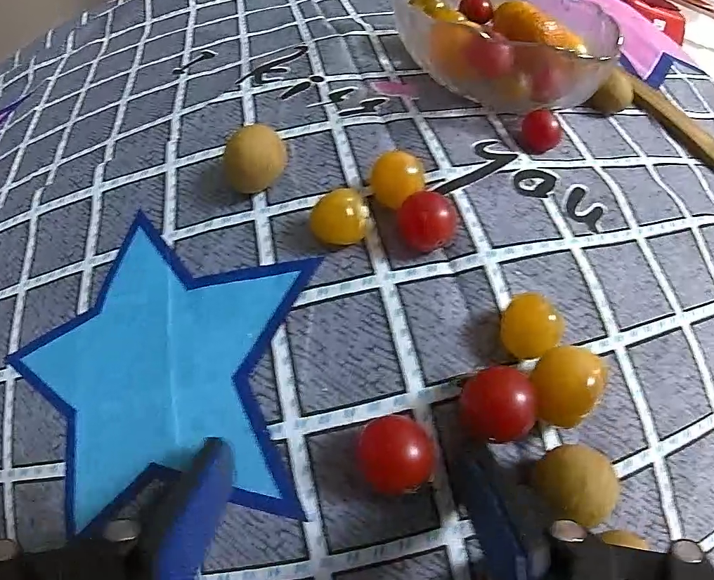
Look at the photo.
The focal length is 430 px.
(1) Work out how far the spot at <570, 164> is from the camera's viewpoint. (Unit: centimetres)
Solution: approx. 18.2cm
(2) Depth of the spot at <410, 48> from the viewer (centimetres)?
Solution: approx. 19.4cm
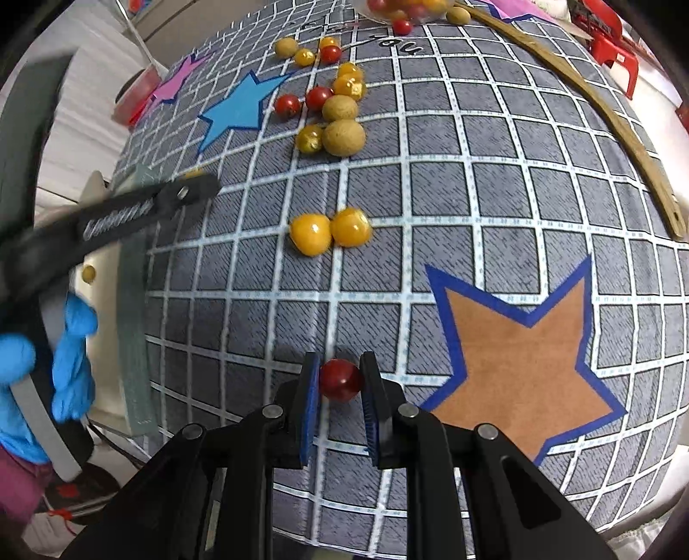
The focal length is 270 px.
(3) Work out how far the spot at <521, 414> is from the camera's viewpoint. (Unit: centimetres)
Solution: approx. 10.5cm
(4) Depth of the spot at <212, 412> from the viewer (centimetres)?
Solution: approx. 16.6cm
